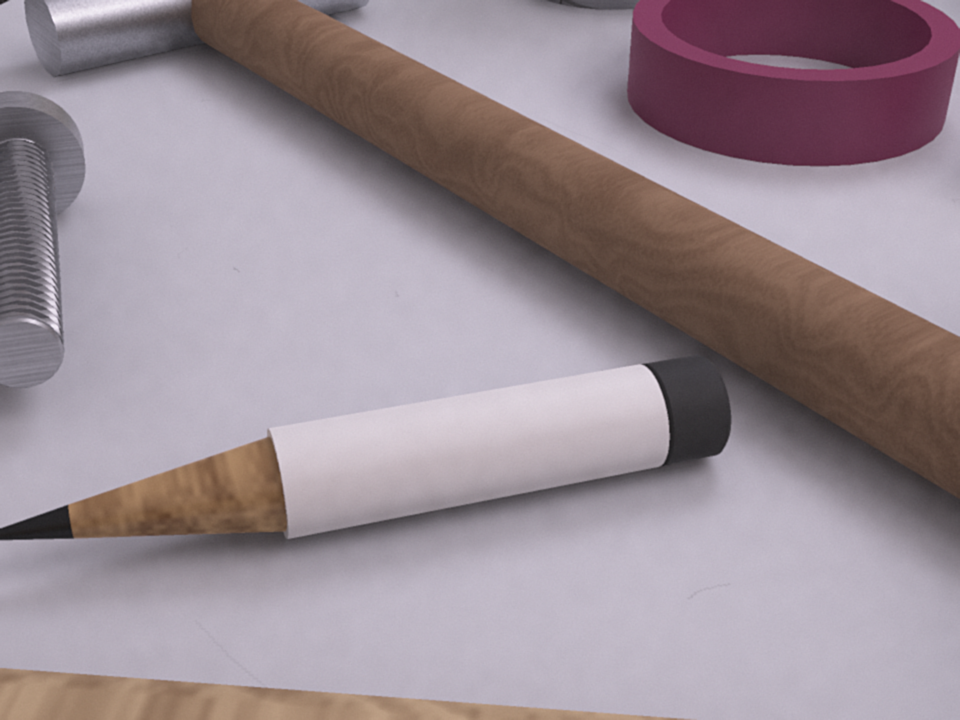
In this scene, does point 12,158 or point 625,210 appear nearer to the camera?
point 625,210

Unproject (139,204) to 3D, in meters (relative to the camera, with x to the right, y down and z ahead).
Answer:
(-0.086, -0.039, 0.333)

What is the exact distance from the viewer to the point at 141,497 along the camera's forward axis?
215 mm

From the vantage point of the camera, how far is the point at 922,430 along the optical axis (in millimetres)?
228

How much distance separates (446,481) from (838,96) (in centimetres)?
17.9

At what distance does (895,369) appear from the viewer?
233 millimetres

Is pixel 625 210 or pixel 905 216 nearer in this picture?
pixel 625 210

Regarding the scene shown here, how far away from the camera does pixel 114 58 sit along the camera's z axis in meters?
0.407

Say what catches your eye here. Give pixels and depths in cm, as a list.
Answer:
- marker (419, 457): 22.1 cm

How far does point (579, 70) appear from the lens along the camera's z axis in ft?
1.354

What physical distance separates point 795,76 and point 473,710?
23.0 centimetres

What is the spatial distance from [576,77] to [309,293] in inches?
5.85

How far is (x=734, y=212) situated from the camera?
33.2 cm

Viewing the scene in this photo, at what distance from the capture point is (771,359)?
0.827 feet

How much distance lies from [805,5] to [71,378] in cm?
26.2

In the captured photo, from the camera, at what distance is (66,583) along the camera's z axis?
0.714 ft

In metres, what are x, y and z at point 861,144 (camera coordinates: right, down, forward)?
(0.101, -0.057, 0.353)

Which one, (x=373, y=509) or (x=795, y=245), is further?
(x=795, y=245)
